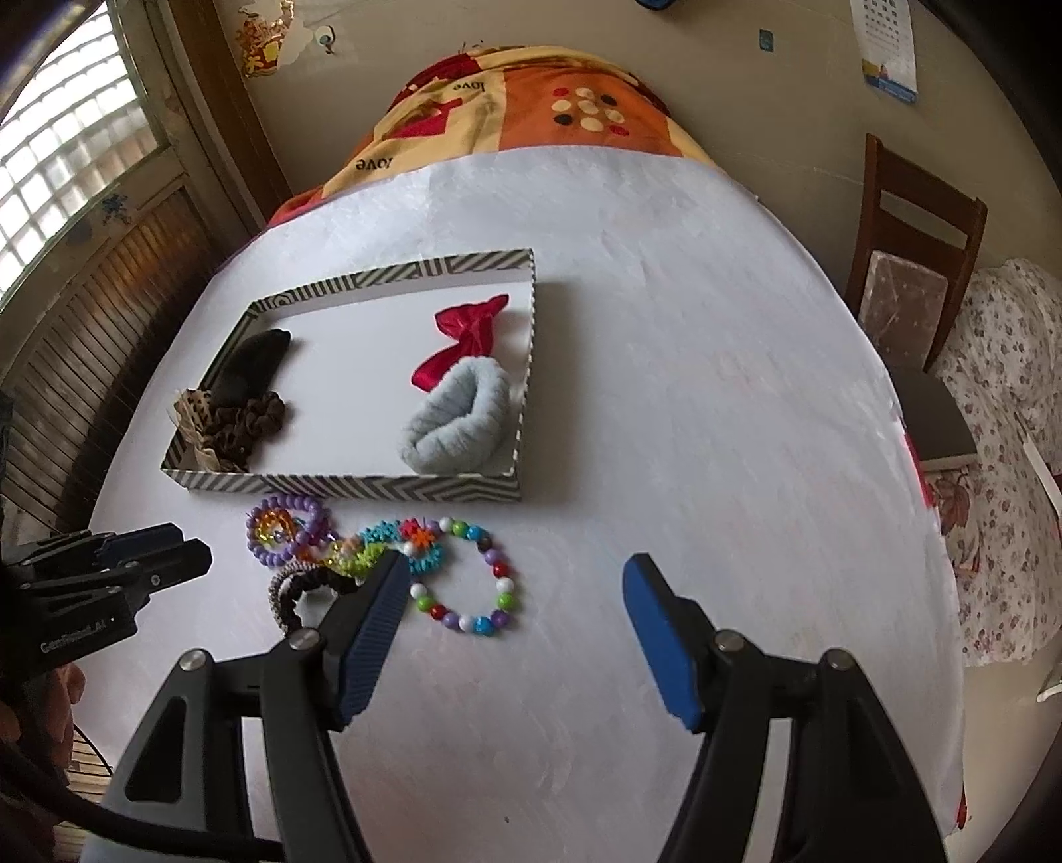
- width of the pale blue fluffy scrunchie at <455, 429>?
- 5 centimetres
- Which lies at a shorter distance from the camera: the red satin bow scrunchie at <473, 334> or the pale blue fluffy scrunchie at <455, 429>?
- the pale blue fluffy scrunchie
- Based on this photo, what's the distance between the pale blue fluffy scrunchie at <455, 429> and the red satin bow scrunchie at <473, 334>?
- 9 centimetres
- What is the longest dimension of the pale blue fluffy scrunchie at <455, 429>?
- 8 centimetres
